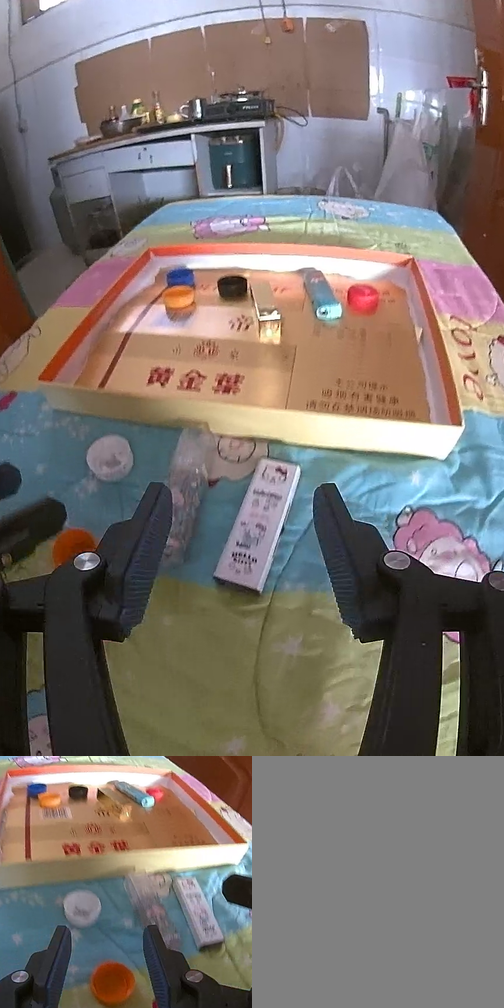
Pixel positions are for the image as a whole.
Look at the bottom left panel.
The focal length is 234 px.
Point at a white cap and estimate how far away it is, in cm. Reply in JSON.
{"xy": [81, 907], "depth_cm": 19.2}
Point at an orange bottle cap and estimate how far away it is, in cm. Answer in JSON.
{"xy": [111, 982], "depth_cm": 15.1}
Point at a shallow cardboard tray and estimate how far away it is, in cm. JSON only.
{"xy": [111, 867], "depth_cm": 22.2}
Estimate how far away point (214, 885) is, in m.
0.243
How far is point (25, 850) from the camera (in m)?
0.240
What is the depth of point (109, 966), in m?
0.156
